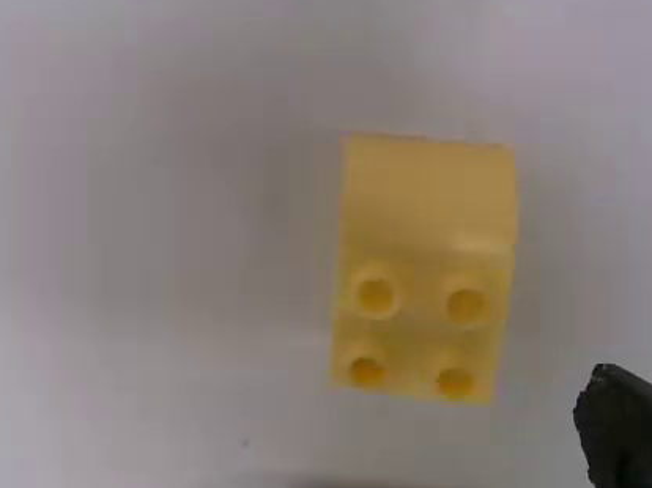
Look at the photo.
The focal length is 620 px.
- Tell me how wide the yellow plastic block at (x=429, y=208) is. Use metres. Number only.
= 0.028
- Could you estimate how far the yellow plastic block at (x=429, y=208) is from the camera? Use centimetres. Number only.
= 10.4
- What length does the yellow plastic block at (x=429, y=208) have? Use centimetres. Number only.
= 4.6
